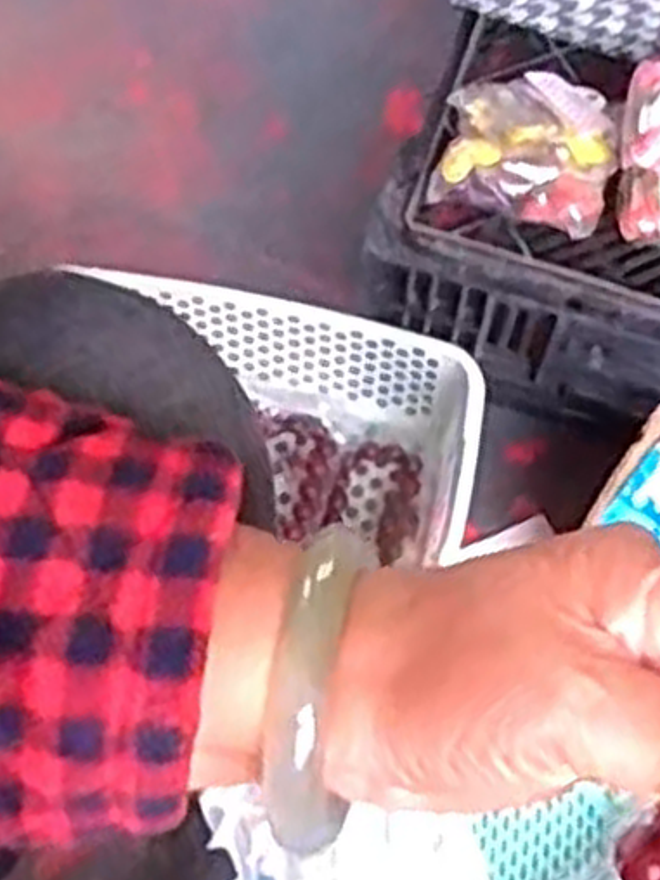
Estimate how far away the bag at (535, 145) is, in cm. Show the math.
Endpoints: (453, 130), (617, 167)
Actual size ≈ 9.6 cm
Apparent size = √((617 - 453)² + (167 - 130)²) = 168 px
Focal length ≈ 1280 px
Depth = focal length · actual size / apparent size = 1280 · 9.6 / 168 = 73.1 cm
